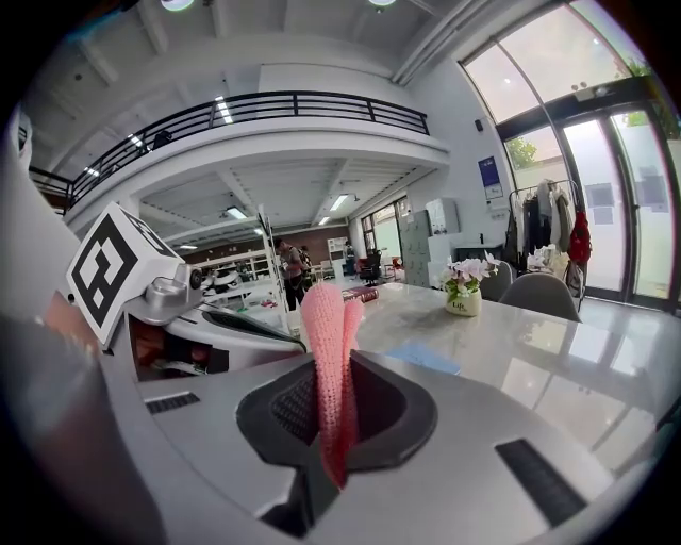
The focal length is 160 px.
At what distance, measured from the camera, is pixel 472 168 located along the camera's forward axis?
2.092 metres

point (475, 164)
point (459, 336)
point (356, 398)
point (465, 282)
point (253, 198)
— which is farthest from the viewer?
point (253, 198)

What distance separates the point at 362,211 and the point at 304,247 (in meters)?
2.183

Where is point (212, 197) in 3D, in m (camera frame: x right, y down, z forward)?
(-2.807, -1.591, 2.700)

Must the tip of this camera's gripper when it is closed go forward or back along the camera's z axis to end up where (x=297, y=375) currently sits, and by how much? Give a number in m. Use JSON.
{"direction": "back", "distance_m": 0.034}

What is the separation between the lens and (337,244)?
5075 mm

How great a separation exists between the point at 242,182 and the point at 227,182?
45.2cm

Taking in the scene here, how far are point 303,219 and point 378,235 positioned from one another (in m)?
2.448

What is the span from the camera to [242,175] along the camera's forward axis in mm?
2357

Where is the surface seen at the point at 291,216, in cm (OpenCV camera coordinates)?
(-170.8, -180.2, 497.4)

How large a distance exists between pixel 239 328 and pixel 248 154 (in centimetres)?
229.4

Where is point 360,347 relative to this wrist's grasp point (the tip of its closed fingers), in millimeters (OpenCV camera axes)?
(54, 157, 310)

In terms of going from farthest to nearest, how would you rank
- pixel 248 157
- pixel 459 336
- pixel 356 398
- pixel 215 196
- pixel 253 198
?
pixel 253 198
pixel 215 196
pixel 248 157
pixel 459 336
pixel 356 398

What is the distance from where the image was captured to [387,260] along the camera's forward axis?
480.6 centimetres

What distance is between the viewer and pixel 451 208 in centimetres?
265.3

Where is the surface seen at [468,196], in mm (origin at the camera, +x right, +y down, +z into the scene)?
(2300, -1378, 2342)

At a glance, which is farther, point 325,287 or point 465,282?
point 465,282

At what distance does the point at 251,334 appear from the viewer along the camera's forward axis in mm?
109

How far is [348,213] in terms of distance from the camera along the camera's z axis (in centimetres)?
498.3

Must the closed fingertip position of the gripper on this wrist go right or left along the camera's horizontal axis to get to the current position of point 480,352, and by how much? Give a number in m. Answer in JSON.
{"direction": "right", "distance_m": 0.320}

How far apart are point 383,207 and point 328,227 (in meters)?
1.887

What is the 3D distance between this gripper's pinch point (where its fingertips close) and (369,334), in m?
0.407

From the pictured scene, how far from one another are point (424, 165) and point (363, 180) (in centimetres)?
154.5

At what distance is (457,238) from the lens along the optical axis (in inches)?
102.79

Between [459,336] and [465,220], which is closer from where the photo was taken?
[459,336]

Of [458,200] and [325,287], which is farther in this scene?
[458,200]

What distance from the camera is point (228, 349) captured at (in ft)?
0.287
